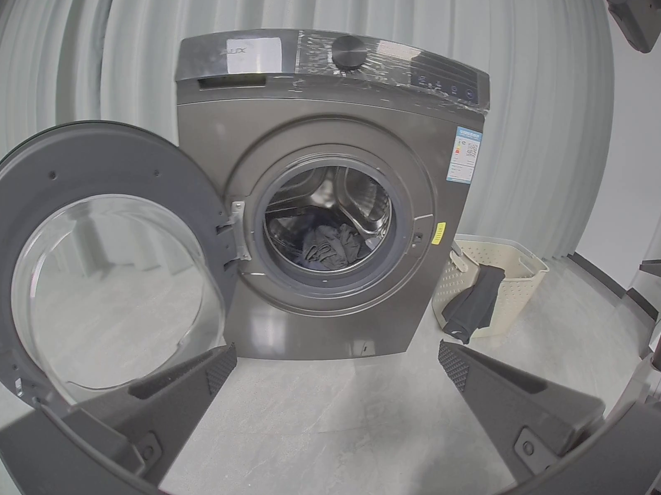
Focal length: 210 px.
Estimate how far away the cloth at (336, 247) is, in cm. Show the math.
True size ≈ 17.9 cm
Edge pixels: (302, 247), (363, 247)
Apparent size = 363 − 302 = 61 px
Distance = focal length × true size / apparent size = 210 × 17.9 / 61 = 61.6 cm
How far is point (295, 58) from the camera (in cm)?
27.4
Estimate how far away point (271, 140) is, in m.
0.34
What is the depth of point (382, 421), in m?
0.49
